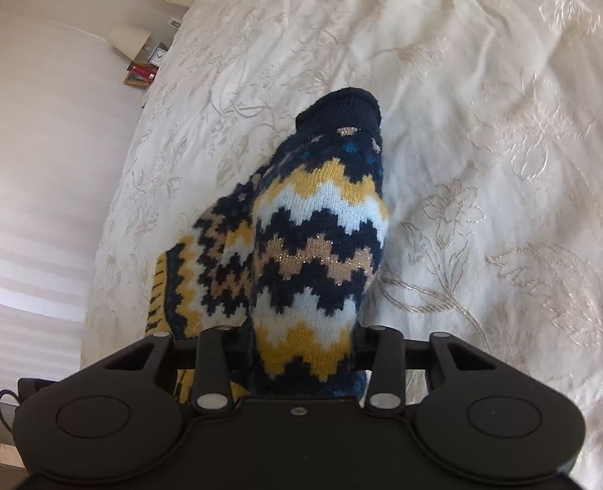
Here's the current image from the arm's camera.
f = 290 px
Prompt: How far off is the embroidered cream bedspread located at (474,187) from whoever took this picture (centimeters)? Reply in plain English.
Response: It's roughly 13.2 centimeters from the lens.

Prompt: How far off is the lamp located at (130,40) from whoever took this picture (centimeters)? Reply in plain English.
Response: It's roughly 116.9 centimeters from the lens.

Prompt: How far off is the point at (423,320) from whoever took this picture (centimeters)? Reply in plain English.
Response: It's roughly 13.2 centimeters from the lens.

